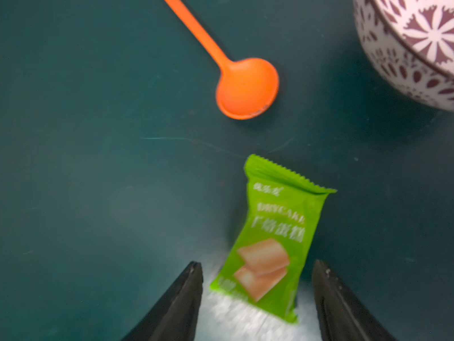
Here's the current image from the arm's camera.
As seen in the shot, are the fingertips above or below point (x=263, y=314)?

The fingertips appear above point (x=263, y=314) in the shot.

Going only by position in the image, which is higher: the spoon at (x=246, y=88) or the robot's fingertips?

In the image, the spoon at (x=246, y=88) appears higher than the robot's fingertips.

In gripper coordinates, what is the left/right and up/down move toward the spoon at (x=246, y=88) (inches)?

You'd move 0.2 in left and 2.9 in up.

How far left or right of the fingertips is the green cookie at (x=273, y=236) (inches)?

0.5 in right, approximately.

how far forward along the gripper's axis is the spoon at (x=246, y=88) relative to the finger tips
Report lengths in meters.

Something like 0.074 m.

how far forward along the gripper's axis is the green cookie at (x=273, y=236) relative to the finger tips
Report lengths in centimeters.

Looks like 1.5 cm.

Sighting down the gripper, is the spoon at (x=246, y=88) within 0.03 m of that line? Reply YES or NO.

NO.

